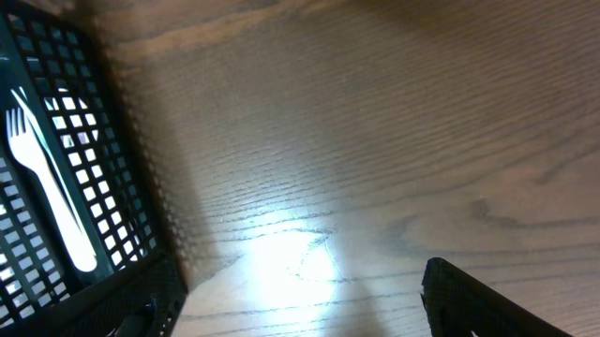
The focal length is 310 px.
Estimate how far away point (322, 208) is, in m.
0.27
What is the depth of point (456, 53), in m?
0.23
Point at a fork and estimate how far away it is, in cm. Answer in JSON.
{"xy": [23, 144], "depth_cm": 25.9}
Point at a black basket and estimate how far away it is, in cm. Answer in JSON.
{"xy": [51, 69], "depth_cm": 19.4}
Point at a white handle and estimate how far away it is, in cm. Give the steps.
Position in the image: (80, 251)
Edge pixels: (40, 171), (90, 270)
Size in pixels = √((90 - 40)² + (270 - 171)²) = 111 px
Real size ≈ 10.2 cm
Depth = focal length · real size / size in pixels = 310 · 10.2 / 111 = 28.5 cm
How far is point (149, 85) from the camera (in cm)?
25.1
